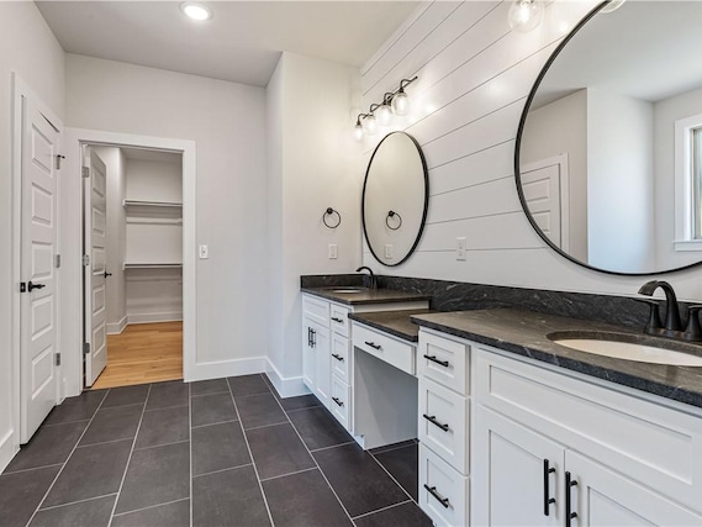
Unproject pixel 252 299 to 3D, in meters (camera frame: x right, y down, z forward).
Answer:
(-0.90, 0.33, 3.49)

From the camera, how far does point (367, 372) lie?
6.81ft

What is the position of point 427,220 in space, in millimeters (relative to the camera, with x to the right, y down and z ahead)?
(483, -271, 2330)

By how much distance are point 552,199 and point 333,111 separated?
2.07 metres

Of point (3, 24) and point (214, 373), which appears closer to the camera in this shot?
point (3, 24)

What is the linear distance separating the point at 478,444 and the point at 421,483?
1.40ft

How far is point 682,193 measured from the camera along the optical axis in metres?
1.12

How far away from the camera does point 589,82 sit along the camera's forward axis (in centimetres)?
138

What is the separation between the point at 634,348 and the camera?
1.14 metres

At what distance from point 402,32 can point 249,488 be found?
9.31 ft

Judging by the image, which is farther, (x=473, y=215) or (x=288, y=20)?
(x=288, y=20)

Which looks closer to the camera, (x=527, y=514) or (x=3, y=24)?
(x=527, y=514)

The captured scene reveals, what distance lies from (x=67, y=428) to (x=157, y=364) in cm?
134

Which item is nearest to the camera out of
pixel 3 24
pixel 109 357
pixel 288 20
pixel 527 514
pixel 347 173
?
pixel 527 514

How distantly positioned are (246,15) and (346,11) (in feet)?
2.13

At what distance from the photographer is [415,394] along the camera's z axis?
7.18 ft

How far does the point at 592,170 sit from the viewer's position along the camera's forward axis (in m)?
1.36

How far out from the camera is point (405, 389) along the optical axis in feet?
7.07

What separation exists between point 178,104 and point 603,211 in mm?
3311

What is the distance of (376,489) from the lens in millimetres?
1703

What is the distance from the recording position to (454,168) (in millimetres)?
2071

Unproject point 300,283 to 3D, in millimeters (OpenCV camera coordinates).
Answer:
(-391, 154, 2961)

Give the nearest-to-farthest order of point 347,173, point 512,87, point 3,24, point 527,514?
point 527,514
point 512,87
point 3,24
point 347,173
